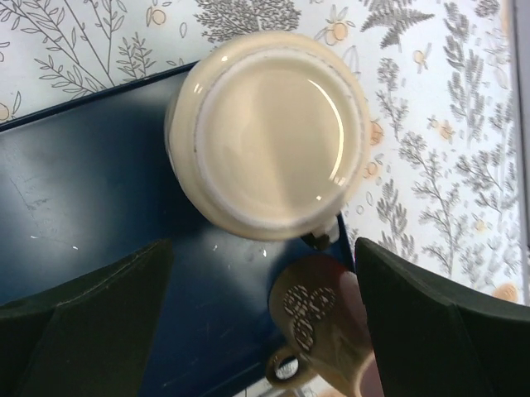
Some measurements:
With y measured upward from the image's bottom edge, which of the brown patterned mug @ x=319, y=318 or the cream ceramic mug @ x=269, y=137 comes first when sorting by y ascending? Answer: The brown patterned mug.
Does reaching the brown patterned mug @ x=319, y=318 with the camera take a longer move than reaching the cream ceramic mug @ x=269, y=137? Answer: Yes.
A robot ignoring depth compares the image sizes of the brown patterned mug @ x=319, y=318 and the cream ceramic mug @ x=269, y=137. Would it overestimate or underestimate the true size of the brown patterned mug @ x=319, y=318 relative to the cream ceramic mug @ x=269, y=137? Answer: Underestimate.
